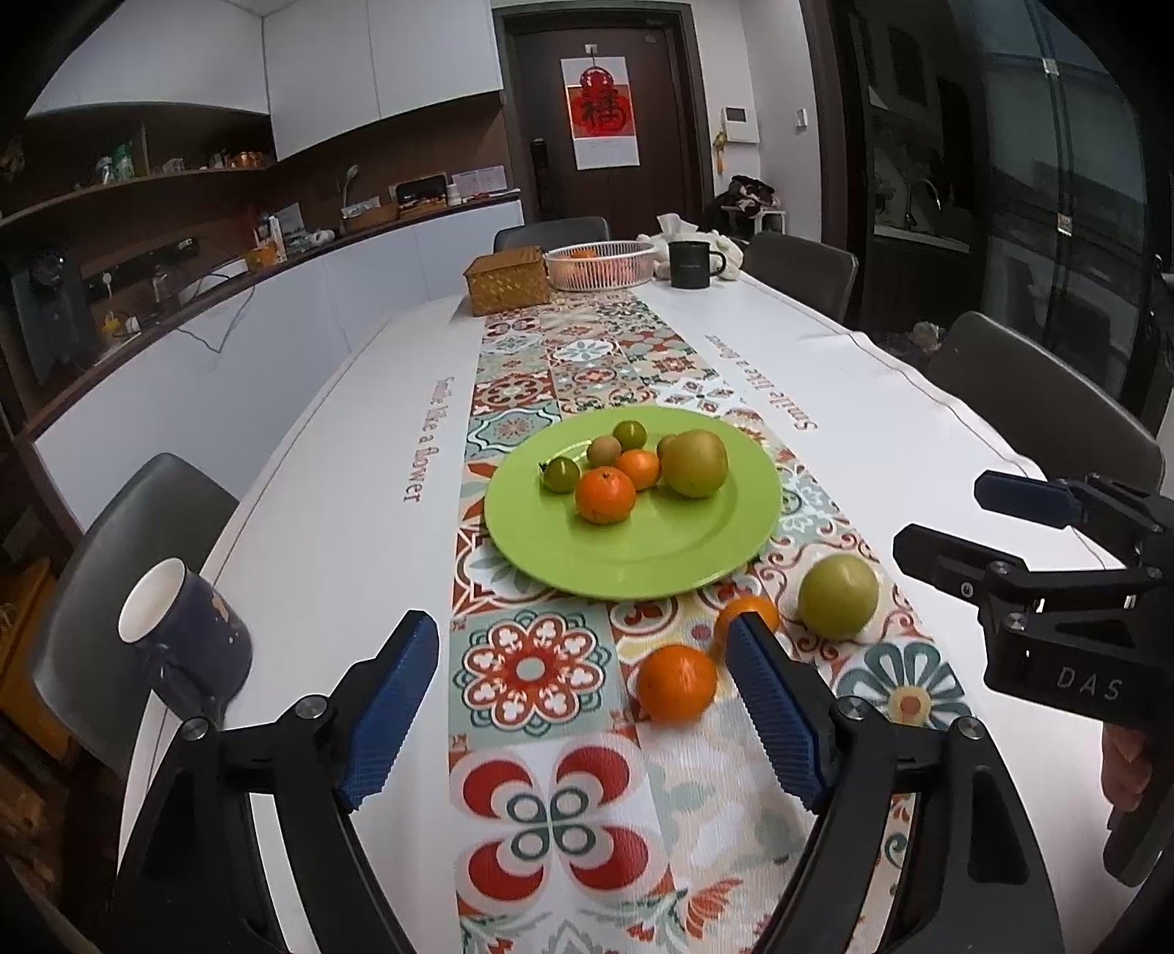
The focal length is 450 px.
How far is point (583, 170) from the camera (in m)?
1.849
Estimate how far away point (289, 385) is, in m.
1.233
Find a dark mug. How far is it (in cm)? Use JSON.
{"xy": [687, 256], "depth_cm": 78.4}
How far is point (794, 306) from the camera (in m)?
0.704
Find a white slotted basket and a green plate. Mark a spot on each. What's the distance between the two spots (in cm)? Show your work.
White slotted basket: at (621, 263), depth ≈ 82.6 cm
Green plate: at (674, 544), depth ≈ 29.3 cm
Difference in the image plane ≈ 50.9 cm
Depth difference = 82.6 - 29.3 = 53.3 cm
Straight-line distance = sqrt(difference in the image plane^2 + depth difference^2) = sqrt(50.9^2 + 53.3^2) = 73.7 cm
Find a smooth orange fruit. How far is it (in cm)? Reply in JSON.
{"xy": [679, 677], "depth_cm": 19.0}
